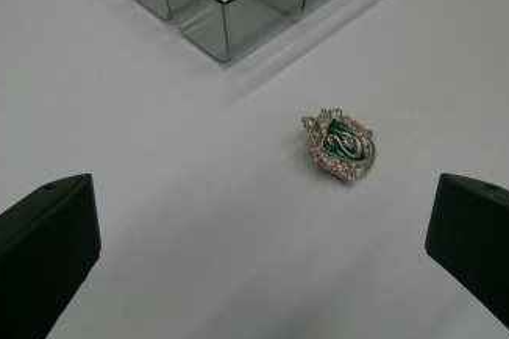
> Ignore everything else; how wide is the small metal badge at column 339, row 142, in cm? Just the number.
4.0
